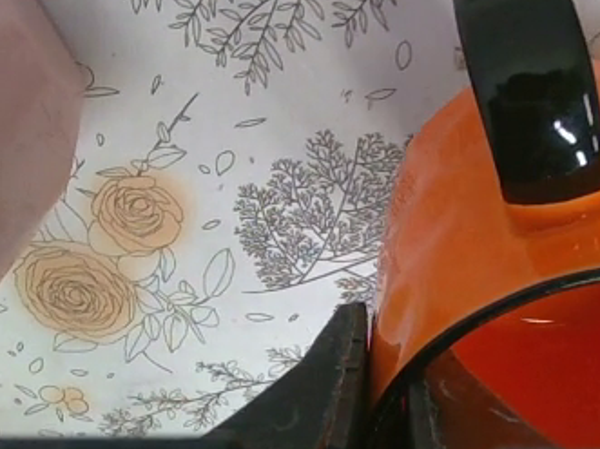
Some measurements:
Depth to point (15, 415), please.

278 mm

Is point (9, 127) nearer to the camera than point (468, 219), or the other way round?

Point (468, 219)

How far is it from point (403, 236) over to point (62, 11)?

115 mm

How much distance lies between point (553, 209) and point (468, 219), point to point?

17 mm

